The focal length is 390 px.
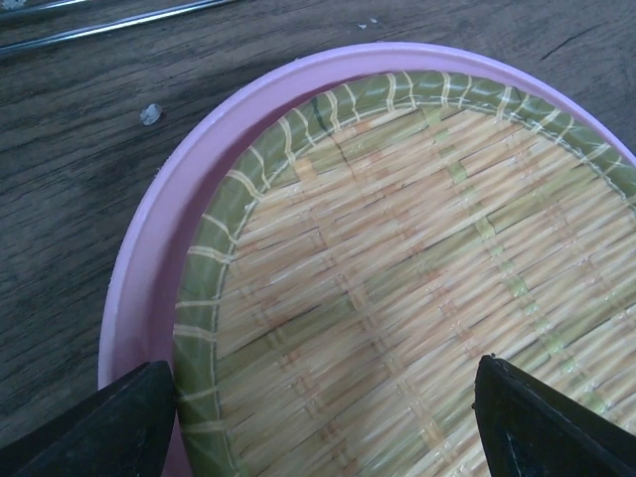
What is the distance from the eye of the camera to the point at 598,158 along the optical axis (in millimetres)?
147

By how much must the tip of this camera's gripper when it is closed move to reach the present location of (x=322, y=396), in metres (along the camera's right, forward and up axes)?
(0.000, 0.018, -0.010)

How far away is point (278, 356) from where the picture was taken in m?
0.112

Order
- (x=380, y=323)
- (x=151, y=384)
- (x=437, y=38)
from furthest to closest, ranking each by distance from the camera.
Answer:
1. (x=437, y=38)
2. (x=380, y=323)
3. (x=151, y=384)

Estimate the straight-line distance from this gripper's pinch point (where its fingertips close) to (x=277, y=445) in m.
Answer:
0.027

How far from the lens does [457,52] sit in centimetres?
14.1

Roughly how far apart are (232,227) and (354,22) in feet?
0.482

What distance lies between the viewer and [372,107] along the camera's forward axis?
13.1 cm

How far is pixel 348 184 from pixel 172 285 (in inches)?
2.47

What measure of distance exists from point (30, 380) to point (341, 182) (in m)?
0.120

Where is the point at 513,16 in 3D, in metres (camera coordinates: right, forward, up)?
(0.119, 0.239, 0.140)

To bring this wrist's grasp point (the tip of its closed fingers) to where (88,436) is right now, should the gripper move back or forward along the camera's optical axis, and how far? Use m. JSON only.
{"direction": "back", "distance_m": 0.033}

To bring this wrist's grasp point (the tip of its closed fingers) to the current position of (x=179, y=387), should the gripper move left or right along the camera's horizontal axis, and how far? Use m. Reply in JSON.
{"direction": "left", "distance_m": 0.037}

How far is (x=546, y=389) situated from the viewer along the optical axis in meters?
0.074

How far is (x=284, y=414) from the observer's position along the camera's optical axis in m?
0.108

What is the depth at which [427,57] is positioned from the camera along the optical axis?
0.140m

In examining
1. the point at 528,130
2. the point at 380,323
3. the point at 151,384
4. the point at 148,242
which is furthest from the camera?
the point at 528,130

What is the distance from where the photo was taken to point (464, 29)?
0.733 ft

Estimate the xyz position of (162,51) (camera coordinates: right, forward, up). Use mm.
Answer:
(-68, 165, 82)

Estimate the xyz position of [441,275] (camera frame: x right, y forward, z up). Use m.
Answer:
(0.041, 0.133, -0.012)

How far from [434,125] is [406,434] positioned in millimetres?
103

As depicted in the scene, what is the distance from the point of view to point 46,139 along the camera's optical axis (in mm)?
143

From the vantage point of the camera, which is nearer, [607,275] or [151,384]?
[151,384]

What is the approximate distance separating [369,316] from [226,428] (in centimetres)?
5.2

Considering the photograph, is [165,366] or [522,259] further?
[522,259]

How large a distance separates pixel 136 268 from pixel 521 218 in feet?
0.422
